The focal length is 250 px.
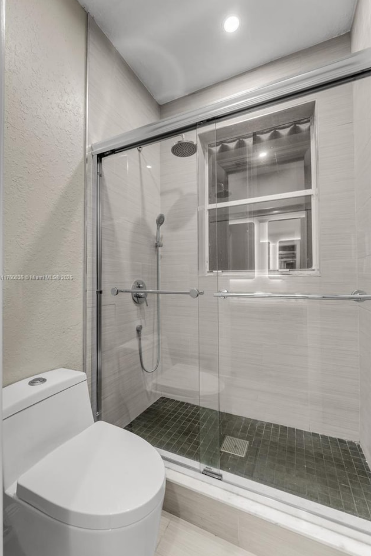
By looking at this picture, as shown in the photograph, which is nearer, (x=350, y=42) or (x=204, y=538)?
(x=204, y=538)

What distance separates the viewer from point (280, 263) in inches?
60.7

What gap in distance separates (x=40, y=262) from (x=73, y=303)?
0.90 ft

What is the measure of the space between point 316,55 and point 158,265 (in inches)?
64.6

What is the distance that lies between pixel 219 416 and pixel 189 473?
312mm

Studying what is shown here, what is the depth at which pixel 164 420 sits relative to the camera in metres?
1.43

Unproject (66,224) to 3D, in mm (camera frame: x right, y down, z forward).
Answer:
(-595, -267, 1266)

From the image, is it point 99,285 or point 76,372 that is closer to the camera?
point 76,372

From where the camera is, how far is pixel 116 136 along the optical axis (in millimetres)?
1395

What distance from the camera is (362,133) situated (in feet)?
4.20

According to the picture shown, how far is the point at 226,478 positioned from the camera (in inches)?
44.1

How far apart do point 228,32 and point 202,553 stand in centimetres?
254

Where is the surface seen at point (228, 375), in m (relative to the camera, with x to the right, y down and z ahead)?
(0.27, 0.61, 1.60)

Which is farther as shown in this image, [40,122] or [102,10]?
[102,10]

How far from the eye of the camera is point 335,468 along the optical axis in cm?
122

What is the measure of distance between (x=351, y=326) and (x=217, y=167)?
1.17 m

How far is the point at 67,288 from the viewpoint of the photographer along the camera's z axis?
1263mm

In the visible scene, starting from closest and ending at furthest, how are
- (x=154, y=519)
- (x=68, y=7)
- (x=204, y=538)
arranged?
(x=154, y=519) → (x=204, y=538) → (x=68, y=7)

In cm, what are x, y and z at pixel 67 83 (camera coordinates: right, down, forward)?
(-59, -98, 128)

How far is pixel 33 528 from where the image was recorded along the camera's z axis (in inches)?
29.9

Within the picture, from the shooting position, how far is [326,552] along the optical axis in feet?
2.80

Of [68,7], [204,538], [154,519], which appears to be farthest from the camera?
[68,7]

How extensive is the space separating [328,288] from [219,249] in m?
0.64
